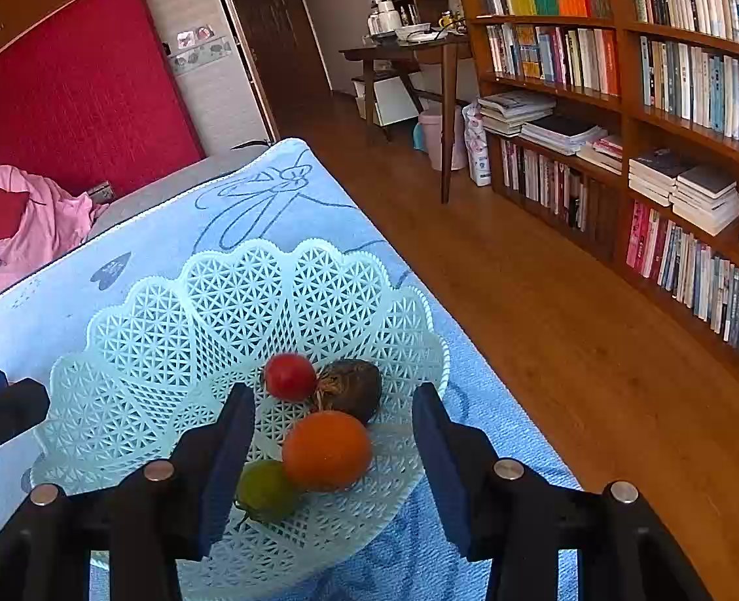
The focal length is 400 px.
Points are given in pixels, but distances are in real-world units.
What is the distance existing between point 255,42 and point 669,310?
532.2 centimetres

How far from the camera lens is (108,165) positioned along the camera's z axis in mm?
2495

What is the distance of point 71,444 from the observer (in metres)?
0.161

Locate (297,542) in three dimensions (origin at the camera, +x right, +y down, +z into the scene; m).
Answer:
(-0.027, 0.100, 0.143)

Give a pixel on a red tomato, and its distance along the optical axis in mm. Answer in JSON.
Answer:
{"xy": [289, 377], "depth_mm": 203}

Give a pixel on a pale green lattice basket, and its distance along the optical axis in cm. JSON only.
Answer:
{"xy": [177, 334], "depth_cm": 24.6}

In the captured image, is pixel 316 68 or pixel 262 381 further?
pixel 316 68

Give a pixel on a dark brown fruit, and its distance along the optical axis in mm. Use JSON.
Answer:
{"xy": [350, 389], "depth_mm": 188}

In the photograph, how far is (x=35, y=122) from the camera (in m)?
2.104

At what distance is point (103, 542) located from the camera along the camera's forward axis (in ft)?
0.188

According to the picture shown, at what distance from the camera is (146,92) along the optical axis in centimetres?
236.1

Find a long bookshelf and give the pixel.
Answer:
(694, 139)

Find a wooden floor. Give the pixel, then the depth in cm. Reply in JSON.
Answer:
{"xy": [563, 322], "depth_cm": 112.6}

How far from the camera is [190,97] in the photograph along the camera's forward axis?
108.12 inches

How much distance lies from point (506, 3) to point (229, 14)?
8.179ft

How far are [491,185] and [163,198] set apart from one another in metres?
1.610

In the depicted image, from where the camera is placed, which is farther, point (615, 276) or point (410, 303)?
point (615, 276)

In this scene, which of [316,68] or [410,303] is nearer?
[410,303]

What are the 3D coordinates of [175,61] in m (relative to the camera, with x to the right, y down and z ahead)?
(-1.540, -1.962, 2.595)

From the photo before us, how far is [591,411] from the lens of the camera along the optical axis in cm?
87.3

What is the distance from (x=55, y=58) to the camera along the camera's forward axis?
6.325 ft

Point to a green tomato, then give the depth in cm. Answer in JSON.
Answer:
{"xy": [266, 488], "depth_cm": 15.6}

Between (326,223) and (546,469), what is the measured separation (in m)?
0.280
